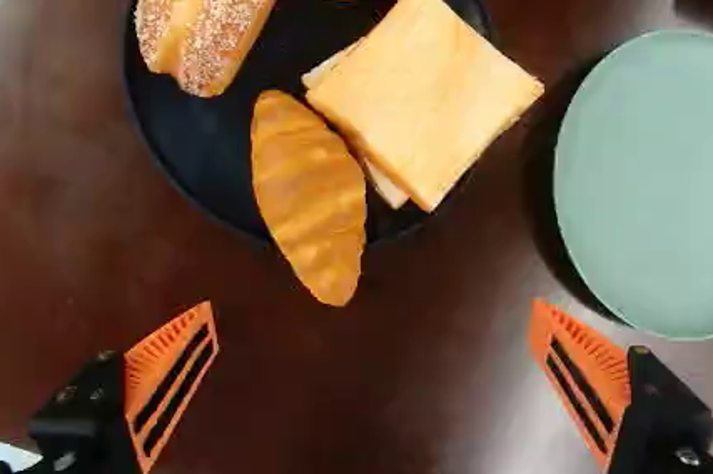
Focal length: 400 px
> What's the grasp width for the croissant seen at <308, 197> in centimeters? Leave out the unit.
6.4
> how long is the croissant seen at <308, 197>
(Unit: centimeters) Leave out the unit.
11.8
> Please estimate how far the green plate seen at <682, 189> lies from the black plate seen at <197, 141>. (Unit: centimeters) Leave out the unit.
38.3
